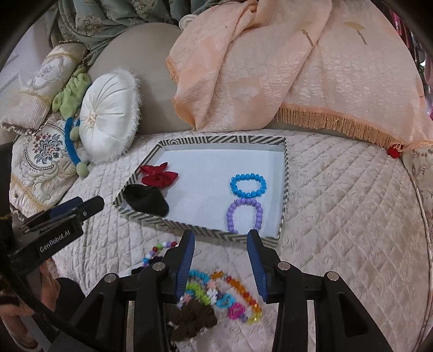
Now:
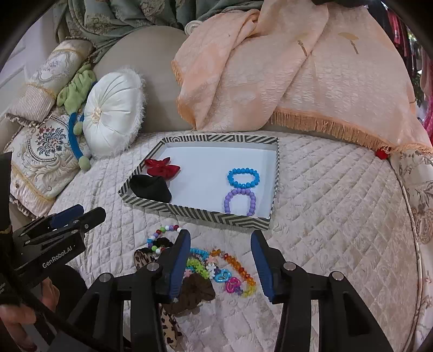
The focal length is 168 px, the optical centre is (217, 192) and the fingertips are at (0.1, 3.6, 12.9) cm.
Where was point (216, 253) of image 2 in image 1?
[218, 276]
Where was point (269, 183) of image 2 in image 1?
[277, 192]
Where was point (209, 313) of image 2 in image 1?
[210, 340]
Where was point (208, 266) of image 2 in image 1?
[209, 292]
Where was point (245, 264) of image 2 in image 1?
[250, 288]
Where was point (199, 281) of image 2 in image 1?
[199, 308]
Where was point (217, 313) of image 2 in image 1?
[219, 340]
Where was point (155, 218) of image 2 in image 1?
[152, 233]
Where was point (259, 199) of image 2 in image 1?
[266, 211]
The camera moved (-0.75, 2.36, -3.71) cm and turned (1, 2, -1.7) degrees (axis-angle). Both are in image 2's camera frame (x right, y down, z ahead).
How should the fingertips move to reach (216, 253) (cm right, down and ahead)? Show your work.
Match in image 1: (218, 276)
Lens distortion: too large to triangulate
Depth ≈ 23.8 cm
Right of the camera ≈ -0.2 cm
Down from the camera ≈ 9.2 cm
Offset = (right, down, depth) - fingertips = (-0.2, 9.2, 23.8) - (0.1, 3.6, 12.9) = (-0.3, 5.6, 10.9) cm
Would closing now pinch that exact spot? no
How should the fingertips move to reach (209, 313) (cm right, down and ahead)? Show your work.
Match in image 1: (210, 340)
Lens distortion: too large to triangulate
Depth ≈ 17.9 cm
Right of the camera ≈ -1.2 cm
Down from the camera ≈ 16.1 cm
Offset = (right, down, depth) - fingertips = (-1.2, 16.1, 17.9) - (0.1, 3.6, 12.9) = (-1.3, 12.5, 5.0) cm
Would closing now pinch that exact spot? no
